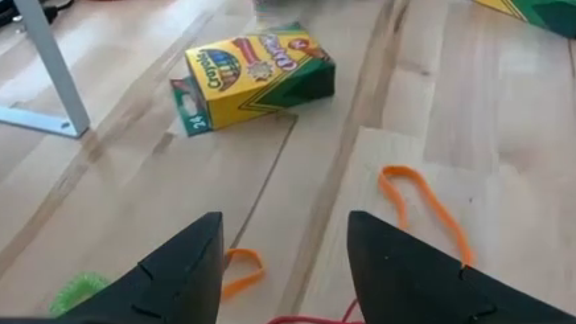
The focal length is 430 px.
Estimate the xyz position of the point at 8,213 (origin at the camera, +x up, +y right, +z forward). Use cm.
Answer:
(-3.3, -17.7, 25.6)

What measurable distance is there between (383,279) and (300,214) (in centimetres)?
16.4

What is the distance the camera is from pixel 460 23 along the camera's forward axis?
389mm

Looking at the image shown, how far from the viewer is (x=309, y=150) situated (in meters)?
0.29

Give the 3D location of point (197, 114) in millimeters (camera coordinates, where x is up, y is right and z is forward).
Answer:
(36, -68, 316)

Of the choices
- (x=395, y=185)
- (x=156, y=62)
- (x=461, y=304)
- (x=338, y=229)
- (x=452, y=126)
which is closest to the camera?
(x=461, y=304)

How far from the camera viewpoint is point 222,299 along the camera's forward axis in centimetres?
21.6

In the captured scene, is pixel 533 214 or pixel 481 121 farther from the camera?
pixel 481 121

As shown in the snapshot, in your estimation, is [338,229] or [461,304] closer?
[461,304]

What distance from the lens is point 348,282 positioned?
0.22 meters

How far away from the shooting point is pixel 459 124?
0.30m

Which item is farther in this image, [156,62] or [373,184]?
[156,62]

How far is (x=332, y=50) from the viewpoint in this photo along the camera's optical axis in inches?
14.55

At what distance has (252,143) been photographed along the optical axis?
0.961ft

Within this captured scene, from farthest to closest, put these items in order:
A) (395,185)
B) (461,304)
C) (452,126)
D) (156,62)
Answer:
1. (156,62)
2. (452,126)
3. (395,185)
4. (461,304)

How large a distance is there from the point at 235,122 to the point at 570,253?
0.21 metres

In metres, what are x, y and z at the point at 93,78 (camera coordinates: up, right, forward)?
(0.073, -0.170, 0.357)

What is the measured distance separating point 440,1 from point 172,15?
265mm

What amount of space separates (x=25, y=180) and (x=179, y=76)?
14.4cm

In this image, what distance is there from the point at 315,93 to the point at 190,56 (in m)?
0.10

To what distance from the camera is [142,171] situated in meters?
0.28

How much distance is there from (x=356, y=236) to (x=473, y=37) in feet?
1.08

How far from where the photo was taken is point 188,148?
29.2 cm
